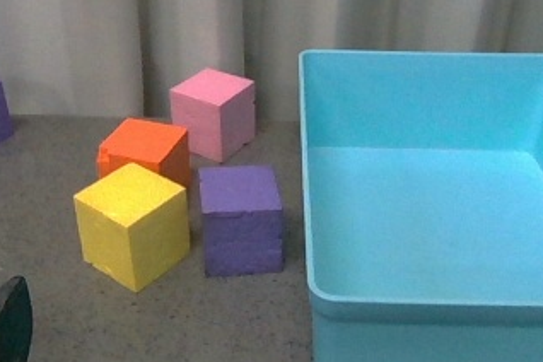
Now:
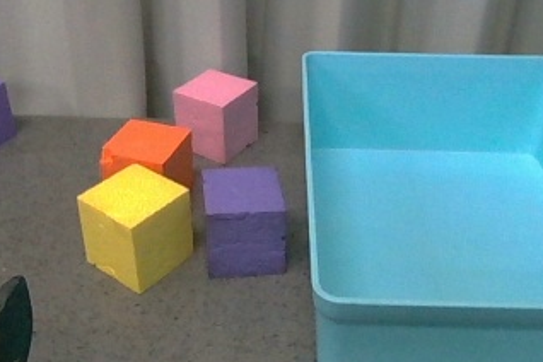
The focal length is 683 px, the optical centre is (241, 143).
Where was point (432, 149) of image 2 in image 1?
[430, 147]
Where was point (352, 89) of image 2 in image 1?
[349, 88]
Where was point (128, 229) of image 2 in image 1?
[125, 228]
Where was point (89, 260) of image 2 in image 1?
[86, 259]
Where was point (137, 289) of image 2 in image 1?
[133, 288]
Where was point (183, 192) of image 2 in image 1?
[180, 190]
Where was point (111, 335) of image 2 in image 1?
[108, 334]
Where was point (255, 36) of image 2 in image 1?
[252, 35]
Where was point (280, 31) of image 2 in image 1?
[278, 30]
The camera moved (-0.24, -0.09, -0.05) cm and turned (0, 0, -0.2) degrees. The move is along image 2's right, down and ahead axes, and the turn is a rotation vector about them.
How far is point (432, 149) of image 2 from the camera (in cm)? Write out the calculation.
Match in image 1: (430, 147)
Lens distortion: small
Corrected for the turn = (430, 147) rotated by (0, 0, 0.2) degrees = (430, 148)
Parallax in x = 430 - 432 = -2 px, too small to triangulate
Depth ≈ 66.6 cm
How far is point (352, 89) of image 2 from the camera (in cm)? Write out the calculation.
Match in image 1: (349, 88)
Lens distortion: small
Corrected for the turn = (349, 88) rotated by (0, 0, 0.2) degrees = (349, 88)
Parallax in x = 349 - 352 = -3 px, too small to triangulate
Depth ≈ 64.4 cm
